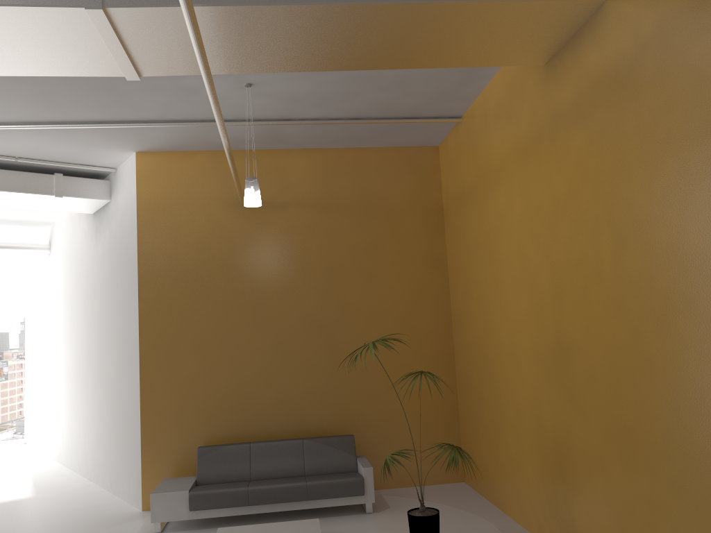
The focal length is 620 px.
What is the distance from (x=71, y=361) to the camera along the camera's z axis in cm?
1055

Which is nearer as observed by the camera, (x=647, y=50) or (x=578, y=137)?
(x=647, y=50)

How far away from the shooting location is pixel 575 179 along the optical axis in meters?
4.66

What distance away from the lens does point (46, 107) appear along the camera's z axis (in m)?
6.39

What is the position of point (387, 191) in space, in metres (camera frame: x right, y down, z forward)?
(0.43, -1.02, 8.33)

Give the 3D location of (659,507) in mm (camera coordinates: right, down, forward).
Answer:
(1873, 1488, 3797)

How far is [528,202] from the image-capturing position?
18.3 ft

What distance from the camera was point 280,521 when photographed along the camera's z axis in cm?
671

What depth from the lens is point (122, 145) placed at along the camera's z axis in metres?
7.71

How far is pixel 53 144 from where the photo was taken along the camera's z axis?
751cm

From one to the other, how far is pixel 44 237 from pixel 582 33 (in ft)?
37.9

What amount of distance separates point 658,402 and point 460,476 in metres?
4.65

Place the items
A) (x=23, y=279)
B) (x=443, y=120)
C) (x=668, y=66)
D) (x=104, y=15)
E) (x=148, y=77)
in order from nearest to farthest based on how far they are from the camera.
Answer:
(x=668, y=66) → (x=104, y=15) → (x=148, y=77) → (x=443, y=120) → (x=23, y=279)

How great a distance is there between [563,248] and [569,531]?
231 cm

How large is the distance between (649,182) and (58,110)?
5.74 meters

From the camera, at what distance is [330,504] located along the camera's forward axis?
6.75 m

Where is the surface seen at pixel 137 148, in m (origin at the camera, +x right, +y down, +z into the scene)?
(-2.79, -1.51, 7.88)

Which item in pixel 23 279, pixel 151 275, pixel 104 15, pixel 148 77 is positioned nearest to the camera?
pixel 104 15

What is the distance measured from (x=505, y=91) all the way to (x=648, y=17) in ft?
7.69

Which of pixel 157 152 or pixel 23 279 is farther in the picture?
pixel 23 279

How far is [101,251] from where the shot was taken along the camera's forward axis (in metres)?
9.19

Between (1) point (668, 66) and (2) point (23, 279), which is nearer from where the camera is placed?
(1) point (668, 66)

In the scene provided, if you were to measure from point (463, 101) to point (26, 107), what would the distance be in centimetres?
465
